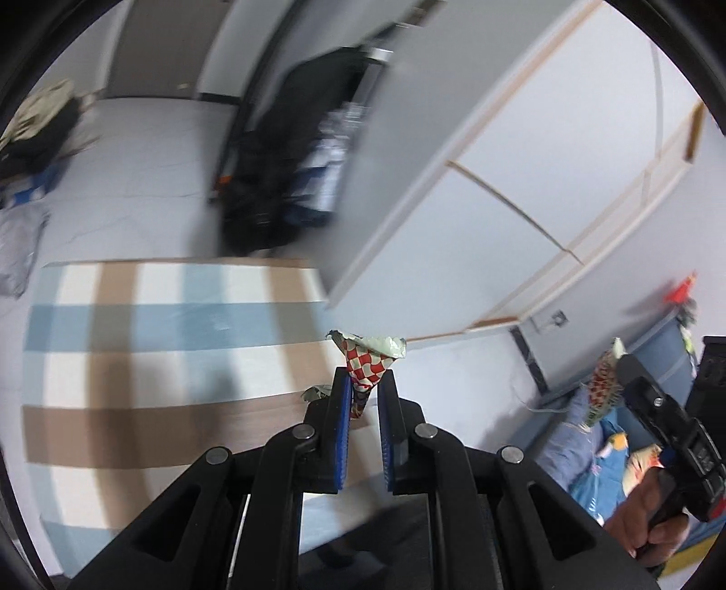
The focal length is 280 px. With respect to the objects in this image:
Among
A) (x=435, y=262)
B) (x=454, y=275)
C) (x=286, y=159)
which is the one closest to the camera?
(x=286, y=159)

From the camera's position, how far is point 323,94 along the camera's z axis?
0.334 meters

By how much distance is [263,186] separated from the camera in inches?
17.00

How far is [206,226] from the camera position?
90.7 cm

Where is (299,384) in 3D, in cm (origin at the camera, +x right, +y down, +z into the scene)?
(-7.6, 9.1, 32.7)

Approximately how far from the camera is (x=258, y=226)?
458 mm

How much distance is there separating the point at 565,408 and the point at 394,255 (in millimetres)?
1211

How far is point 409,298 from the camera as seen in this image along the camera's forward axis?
63.8 centimetres

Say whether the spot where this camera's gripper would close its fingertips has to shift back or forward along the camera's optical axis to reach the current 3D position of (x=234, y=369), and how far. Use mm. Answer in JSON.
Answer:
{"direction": "forward", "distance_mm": 164}

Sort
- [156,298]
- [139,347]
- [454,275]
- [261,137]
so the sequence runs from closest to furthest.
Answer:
[139,347] → [156,298] → [261,137] → [454,275]

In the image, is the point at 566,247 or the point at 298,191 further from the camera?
the point at 566,247

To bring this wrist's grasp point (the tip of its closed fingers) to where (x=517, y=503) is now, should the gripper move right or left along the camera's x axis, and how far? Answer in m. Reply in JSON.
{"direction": "right", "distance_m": 0.036}

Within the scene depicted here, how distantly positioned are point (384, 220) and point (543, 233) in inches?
19.36

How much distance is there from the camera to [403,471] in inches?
2.61

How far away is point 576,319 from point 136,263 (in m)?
1.900

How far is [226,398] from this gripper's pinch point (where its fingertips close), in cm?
21.4

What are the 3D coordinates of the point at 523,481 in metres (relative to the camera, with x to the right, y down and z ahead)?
(0.040, 0.043, 0.052)

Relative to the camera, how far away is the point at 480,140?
0.284 meters

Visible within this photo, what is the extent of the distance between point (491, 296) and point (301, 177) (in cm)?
73.7

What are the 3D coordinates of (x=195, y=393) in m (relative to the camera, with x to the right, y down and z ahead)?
(-0.179, 0.090, 0.255)

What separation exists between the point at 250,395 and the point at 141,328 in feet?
0.507

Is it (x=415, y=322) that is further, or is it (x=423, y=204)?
(x=415, y=322)

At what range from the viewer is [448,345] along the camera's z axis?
4.125 ft

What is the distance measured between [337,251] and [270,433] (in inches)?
11.99

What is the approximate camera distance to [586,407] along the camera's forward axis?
0.815m

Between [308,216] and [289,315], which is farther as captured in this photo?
[308,216]

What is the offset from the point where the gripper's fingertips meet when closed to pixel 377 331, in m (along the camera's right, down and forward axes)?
(0.042, 0.025, 0.626)
